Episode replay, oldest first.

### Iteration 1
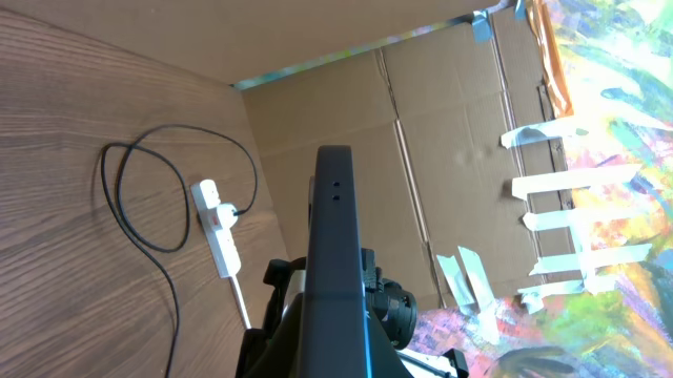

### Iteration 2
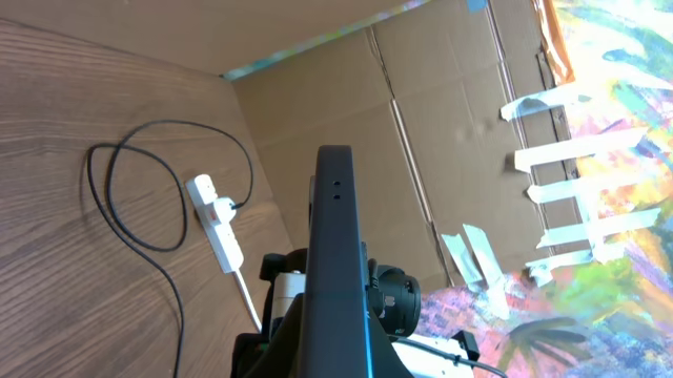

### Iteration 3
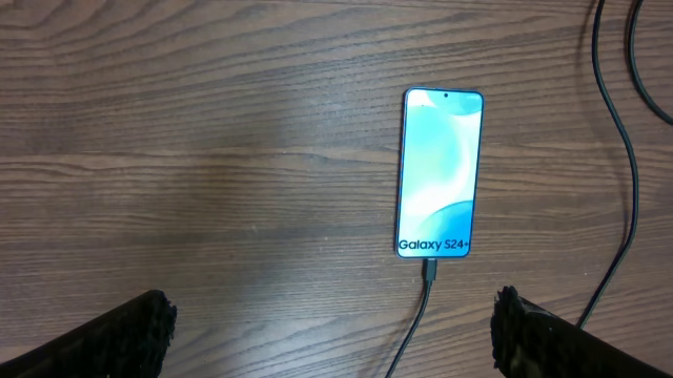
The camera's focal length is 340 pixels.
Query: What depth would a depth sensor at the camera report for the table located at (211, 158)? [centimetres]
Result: About 29.2 cm
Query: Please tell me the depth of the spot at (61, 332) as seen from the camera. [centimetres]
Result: About 29.4 cm
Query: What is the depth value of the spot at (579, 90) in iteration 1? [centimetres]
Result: About 92.4 cm
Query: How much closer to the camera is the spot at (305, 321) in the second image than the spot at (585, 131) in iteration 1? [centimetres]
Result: 86.8 cm
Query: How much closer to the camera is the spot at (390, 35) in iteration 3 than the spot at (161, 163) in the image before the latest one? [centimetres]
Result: 32.2 cm
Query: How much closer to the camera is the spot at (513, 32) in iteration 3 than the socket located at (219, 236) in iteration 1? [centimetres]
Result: 38.3 cm
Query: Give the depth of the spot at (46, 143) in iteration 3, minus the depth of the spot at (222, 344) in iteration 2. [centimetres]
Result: -36.0 cm
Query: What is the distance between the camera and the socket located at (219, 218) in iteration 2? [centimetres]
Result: About 65.9 cm
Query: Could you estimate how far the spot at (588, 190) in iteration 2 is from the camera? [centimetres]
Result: About 94.9 cm
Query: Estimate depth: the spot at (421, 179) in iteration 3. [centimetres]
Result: About 31.5 cm
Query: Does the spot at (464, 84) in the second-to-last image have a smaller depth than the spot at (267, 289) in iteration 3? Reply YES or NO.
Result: NO
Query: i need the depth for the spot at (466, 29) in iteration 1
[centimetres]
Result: About 94.0 cm
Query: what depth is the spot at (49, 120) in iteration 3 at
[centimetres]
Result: About 26.9 cm
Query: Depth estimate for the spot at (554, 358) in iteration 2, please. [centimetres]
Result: About 106.8 cm
